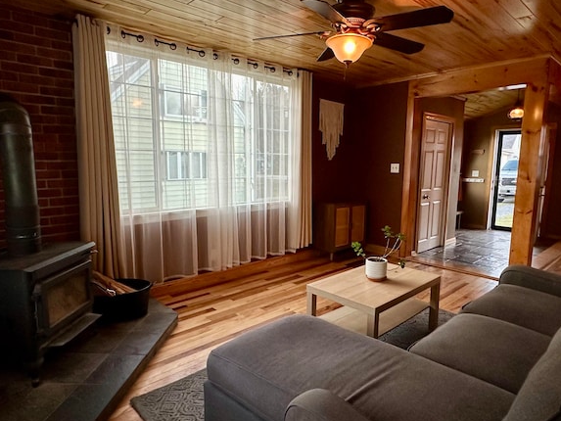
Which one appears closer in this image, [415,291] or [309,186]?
[415,291]

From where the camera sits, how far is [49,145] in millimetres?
2798

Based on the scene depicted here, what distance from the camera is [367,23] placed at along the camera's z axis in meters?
2.08

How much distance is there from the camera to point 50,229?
2.85 m

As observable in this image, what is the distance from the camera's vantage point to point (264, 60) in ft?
13.0

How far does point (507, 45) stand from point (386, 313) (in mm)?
2747

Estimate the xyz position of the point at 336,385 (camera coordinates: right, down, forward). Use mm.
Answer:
(204, 635, 1268)

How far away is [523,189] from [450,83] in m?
1.50

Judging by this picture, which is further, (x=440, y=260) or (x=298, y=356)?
(x=440, y=260)

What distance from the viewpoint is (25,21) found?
2.62 m

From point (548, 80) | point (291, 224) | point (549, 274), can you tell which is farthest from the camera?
point (291, 224)

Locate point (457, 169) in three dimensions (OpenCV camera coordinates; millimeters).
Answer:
(3026, -694, 5859)

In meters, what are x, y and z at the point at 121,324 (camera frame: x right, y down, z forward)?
(-1.20, 0.86, 2.69)

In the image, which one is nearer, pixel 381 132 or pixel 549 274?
pixel 549 274

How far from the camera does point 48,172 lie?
281 cm

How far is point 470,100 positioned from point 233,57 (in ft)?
15.4

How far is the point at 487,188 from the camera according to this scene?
7327mm

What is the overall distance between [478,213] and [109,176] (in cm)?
731

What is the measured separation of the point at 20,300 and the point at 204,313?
1.47 m

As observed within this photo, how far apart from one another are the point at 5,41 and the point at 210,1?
1512 mm

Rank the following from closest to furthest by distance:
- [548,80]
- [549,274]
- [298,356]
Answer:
[298,356] < [549,274] < [548,80]

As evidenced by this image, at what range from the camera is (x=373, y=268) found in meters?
2.60

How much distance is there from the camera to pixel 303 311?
10.3 ft
